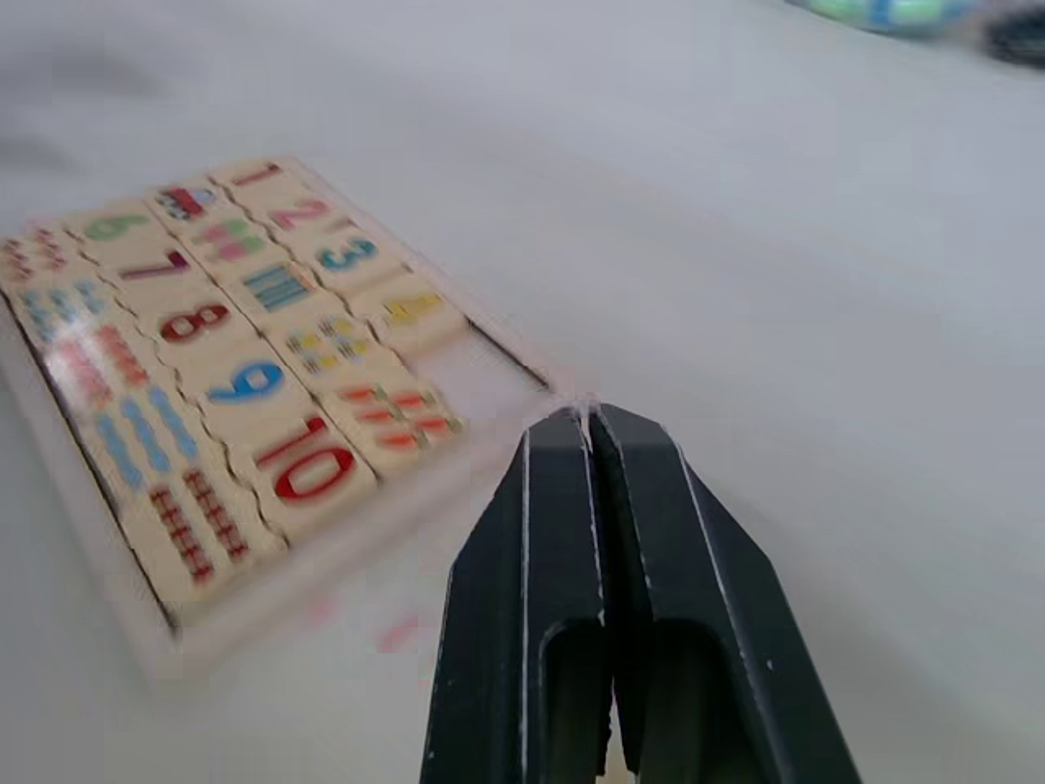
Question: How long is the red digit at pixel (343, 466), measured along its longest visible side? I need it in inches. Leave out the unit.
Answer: 0.8

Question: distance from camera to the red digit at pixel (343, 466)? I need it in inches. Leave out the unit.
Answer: 6.5

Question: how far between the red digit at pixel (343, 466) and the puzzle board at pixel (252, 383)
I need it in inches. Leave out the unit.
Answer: 1.7

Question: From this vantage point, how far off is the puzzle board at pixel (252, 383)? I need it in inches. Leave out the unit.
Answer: 7.3

